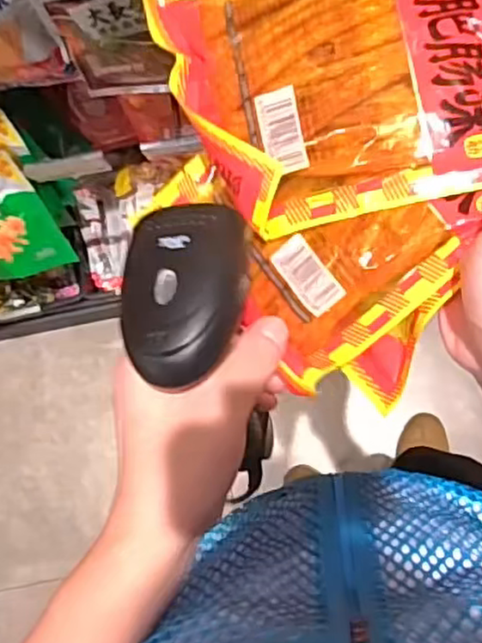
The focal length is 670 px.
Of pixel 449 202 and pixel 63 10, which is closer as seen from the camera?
pixel 449 202

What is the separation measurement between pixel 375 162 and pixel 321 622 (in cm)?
22.2

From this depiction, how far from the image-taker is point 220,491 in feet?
1.112

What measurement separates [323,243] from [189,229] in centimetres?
7.1

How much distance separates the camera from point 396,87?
1.105 feet

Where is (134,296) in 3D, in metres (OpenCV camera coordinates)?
(-0.050, -0.012, 0.327)

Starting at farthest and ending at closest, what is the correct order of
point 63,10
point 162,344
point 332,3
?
point 63,10
point 332,3
point 162,344

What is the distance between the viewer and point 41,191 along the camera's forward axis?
1.087 m

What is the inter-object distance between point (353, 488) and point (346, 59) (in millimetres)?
244

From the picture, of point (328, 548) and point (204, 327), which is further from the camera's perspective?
point (328, 548)

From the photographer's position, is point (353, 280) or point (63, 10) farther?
point (63, 10)

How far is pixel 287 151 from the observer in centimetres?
35.2

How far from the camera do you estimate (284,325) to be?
36.4cm

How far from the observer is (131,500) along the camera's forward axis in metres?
0.335

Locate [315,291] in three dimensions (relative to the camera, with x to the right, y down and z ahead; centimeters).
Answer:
(4.0, -1.5, 35.3)

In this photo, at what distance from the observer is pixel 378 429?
144.5 centimetres

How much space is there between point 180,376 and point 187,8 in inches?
8.77

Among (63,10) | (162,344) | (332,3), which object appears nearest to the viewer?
(162,344)

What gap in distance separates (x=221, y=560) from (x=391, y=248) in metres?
0.194

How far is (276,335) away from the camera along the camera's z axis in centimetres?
35.8

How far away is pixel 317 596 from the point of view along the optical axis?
324mm

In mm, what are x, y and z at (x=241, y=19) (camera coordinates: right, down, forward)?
(1, -162, 369)

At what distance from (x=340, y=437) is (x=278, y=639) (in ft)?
3.986
